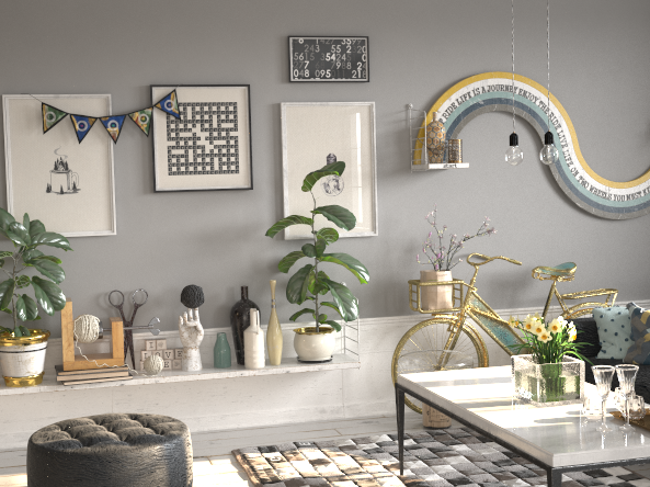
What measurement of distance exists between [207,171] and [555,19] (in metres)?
2.41

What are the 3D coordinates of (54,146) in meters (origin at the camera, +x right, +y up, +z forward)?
(-1.50, 0.54, 5.30)

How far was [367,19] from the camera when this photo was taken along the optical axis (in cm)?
580

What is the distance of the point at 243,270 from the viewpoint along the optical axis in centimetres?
567

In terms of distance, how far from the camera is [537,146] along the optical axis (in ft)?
20.2

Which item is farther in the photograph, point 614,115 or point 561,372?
point 614,115

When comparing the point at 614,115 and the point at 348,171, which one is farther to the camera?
the point at 614,115

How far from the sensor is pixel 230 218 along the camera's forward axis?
562cm

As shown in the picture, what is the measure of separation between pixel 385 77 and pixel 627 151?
5.61ft

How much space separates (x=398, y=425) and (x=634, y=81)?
3.04m

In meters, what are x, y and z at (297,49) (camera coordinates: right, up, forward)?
(-0.16, 1.13, 5.66)

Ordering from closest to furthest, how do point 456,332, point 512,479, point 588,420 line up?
1. point 588,420
2. point 512,479
3. point 456,332

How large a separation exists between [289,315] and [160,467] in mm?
1820

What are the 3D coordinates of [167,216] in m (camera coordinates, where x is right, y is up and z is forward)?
(-0.90, 0.15, 5.52)

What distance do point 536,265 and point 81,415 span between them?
294 centimetres

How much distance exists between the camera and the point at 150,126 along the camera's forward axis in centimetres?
547

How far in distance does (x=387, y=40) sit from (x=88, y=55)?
5.81 feet

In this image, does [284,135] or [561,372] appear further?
[284,135]

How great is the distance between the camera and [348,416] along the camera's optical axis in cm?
587

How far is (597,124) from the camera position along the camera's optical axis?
6271 millimetres

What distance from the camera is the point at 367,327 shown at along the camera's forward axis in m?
5.90

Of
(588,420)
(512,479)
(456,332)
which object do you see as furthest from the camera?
(456,332)

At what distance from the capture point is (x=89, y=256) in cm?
541
